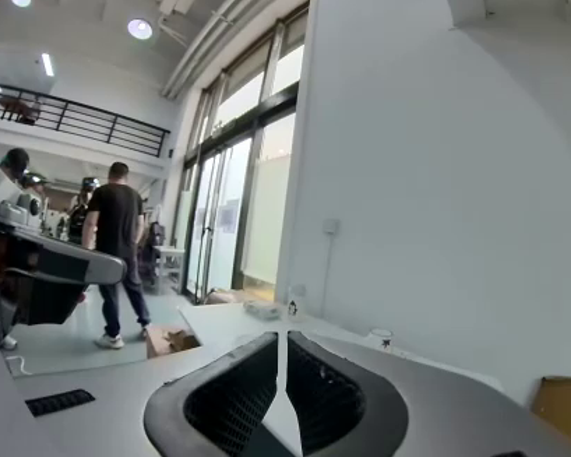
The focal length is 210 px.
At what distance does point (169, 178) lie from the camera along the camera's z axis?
410.7cm

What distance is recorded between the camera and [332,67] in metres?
1.297

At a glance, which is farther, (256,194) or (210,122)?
(210,122)

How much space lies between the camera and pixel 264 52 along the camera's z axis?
2879mm

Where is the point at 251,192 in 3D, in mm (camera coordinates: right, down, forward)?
(-376, -410, 2330)

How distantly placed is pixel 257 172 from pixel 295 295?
1721 millimetres

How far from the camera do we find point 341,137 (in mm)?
1188

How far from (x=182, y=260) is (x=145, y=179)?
8.854 feet

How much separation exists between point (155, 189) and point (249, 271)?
393.3 centimetres

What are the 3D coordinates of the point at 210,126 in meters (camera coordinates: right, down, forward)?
(-1.430, -1.956, 3.661)

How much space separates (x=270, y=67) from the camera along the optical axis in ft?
7.998

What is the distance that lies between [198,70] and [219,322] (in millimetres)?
5292

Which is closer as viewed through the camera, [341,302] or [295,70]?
[341,302]

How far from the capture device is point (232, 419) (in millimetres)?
63

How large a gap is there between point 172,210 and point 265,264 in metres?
3.207

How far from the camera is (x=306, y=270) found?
124.7 cm

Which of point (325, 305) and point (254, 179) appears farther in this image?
point (254, 179)

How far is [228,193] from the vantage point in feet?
8.944

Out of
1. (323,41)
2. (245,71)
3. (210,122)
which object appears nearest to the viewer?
(323,41)

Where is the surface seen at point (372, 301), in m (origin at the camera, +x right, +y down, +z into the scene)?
(0.413, 0.344, 0.934)

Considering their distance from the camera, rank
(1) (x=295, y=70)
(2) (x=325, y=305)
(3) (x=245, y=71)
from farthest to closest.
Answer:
(3) (x=245, y=71), (1) (x=295, y=70), (2) (x=325, y=305)

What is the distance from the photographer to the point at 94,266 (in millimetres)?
134

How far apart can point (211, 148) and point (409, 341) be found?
366.1 centimetres
